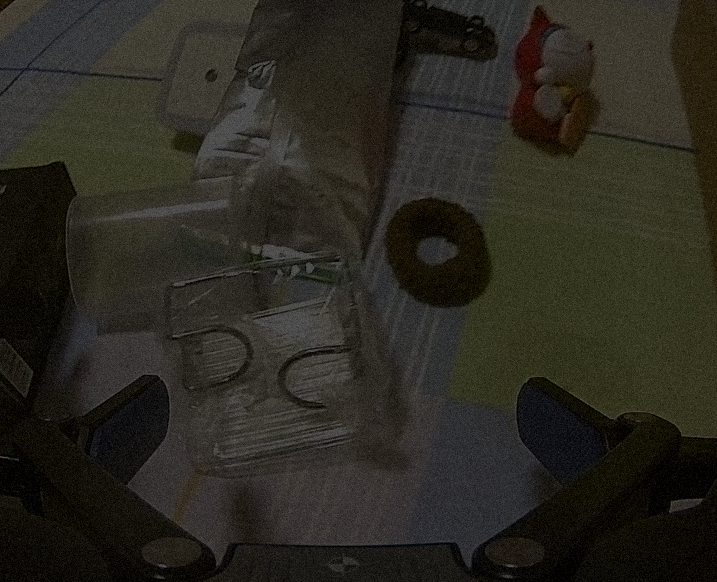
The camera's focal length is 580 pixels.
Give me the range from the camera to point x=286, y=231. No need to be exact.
That's 248 mm.
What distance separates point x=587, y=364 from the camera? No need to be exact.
Roughly 215 mm from the viewpoint.
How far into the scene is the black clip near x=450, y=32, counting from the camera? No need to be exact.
Estimated at 334 mm.
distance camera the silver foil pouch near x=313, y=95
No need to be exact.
261 mm, roughly.
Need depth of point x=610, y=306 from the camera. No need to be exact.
Estimated at 231 mm.
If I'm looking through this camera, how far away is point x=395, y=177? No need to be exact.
Roughly 285 mm from the viewpoint.
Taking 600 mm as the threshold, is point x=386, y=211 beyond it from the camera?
No.
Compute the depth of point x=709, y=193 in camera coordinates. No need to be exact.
It's roughly 252 mm from the lens.
